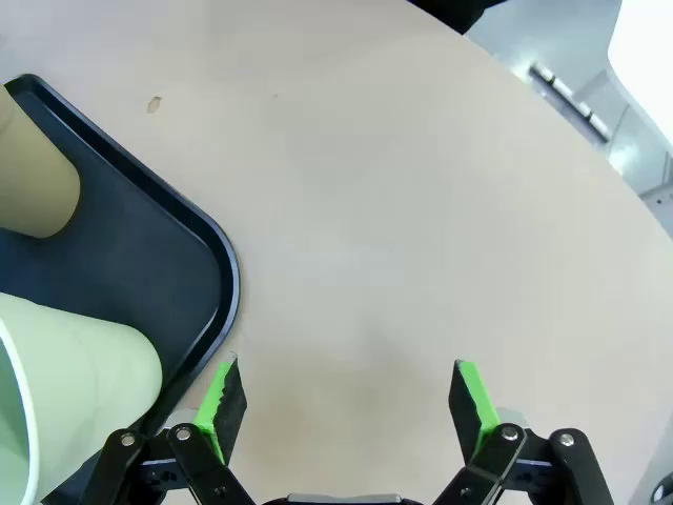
**Question:** Give me the depth of pixel (200, 176). Roughly is fine.
**Answer:** 26 cm

**Question:** I need to know which is nearer the camera, pixel (588, 101) or pixel (251, 271).
**Answer:** Pixel (251, 271)

**Question:** Pixel (305, 185) from pixel (282, 39), distance? Roughly is fine.
**Answer:** 14 cm

**Question:** Estimate how far from the lens pixel (304, 15) is. Roughly is fine.
**Answer:** 29 cm

**Question:** For this image, determine the depth of pixel (282, 39). Roughly is fine.
**Answer:** 28 cm

**Question:** Less than 50 cm between the lens and pixel (40, 106)?
**Answer:** Yep

**Question:** Depth reading at pixel (305, 185)? Roughly is fine.
**Answer:** 27 cm

